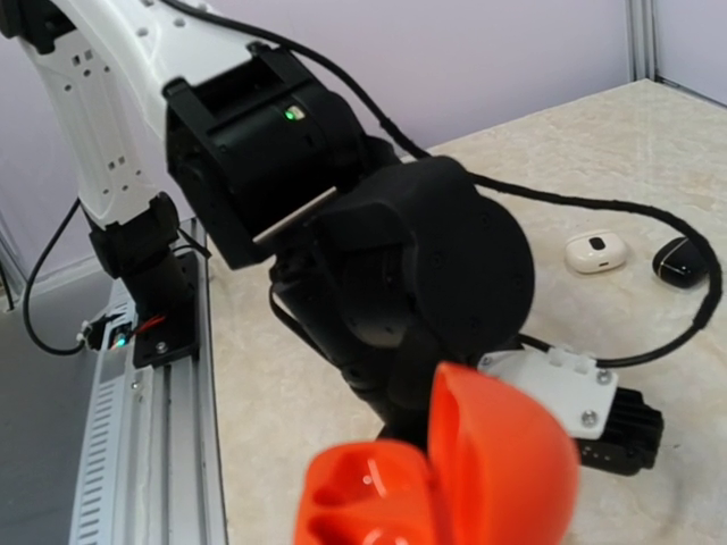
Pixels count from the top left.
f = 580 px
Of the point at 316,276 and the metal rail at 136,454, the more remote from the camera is the metal rail at 136,454.
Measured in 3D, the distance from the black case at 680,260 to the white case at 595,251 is 7.5 cm.
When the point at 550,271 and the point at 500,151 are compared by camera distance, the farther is the point at 500,151.
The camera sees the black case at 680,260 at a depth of 44.3 cm.
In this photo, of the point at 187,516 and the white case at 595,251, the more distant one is the white case at 595,251.
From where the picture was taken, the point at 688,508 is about 30.0 cm away.
